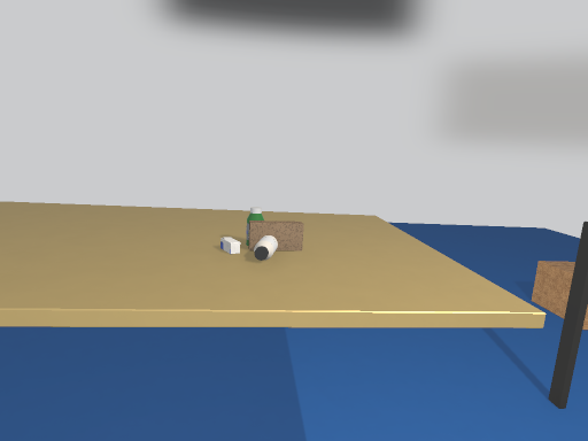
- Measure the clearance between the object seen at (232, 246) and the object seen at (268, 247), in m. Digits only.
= 0.042
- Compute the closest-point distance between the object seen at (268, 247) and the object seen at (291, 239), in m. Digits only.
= 0.012
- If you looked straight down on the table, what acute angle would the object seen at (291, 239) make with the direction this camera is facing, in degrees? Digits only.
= 78
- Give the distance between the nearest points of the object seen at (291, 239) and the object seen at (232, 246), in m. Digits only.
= 0.031
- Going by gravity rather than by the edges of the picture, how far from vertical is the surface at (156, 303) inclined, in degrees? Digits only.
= 89
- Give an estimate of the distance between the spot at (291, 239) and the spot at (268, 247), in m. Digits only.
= 0.118
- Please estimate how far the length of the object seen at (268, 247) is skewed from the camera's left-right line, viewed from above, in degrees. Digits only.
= 83
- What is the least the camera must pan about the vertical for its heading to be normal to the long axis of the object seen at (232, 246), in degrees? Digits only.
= 56
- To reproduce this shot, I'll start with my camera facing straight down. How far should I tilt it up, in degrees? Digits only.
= 79
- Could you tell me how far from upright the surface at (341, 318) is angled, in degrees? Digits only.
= 1
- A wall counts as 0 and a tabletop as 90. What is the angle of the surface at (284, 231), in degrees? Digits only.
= 0
